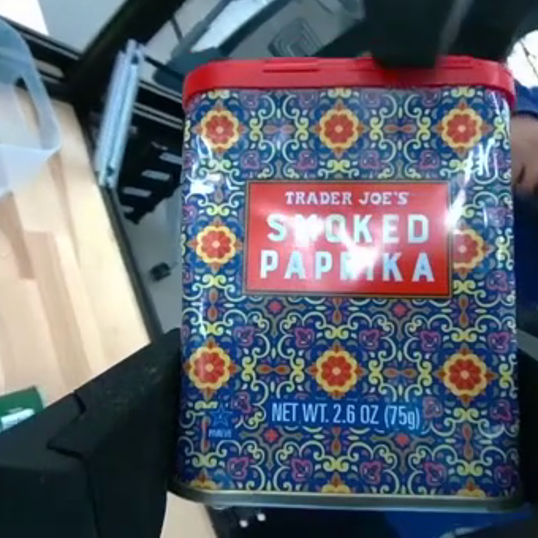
the paprika tin measured width ... 0.06 metres
depth of the paprika tin ... 0.09 metres
